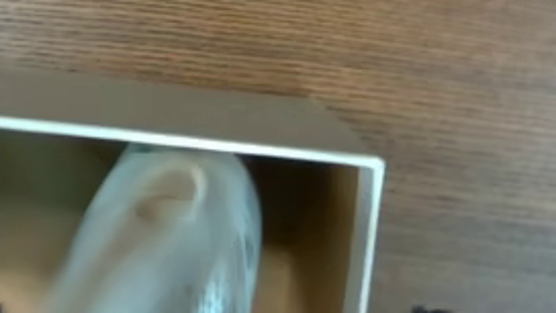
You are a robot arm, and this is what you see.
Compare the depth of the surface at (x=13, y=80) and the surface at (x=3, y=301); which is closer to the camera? the surface at (x=13, y=80)
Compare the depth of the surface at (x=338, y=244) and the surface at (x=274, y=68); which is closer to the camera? the surface at (x=338, y=244)
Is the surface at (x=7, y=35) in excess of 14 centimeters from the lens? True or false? true
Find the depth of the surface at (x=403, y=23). 24.9 centimeters
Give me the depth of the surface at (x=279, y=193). 25.6 centimeters
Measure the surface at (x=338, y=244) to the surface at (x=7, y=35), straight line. 14.5 centimeters
